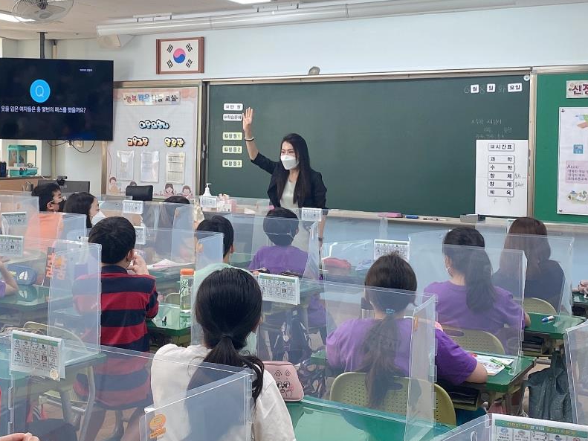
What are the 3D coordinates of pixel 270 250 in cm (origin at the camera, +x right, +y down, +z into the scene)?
(-15, 17, 490)

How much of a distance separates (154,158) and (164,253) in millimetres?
3621

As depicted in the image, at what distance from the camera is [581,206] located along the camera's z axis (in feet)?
23.2

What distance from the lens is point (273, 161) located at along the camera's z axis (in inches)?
311

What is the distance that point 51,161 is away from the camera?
32.8 feet

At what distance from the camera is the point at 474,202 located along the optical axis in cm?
742

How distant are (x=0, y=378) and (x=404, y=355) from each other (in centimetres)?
144

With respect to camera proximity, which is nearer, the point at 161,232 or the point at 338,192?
the point at 161,232

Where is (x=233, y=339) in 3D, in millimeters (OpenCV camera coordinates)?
(-174, 336, 2369)

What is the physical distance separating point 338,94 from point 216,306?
229 inches

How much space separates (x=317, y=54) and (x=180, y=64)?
1640 mm

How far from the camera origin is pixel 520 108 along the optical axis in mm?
7216

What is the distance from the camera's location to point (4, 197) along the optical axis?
649cm

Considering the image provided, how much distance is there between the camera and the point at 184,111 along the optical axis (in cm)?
877

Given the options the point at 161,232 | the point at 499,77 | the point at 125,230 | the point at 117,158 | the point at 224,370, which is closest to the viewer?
the point at 224,370

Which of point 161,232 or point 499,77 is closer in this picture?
point 161,232

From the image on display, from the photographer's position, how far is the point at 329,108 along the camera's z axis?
7.99m

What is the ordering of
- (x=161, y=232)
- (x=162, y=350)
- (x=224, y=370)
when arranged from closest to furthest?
(x=224, y=370) < (x=162, y=350) < (x=161, y=232)

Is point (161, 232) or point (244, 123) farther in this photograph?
point (244, 123)

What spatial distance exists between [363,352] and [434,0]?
4.47 metres

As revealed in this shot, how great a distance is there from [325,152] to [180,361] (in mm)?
5883

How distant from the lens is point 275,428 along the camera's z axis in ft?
7.32

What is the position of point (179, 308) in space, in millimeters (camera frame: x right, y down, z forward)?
(-607, 465, 4345)
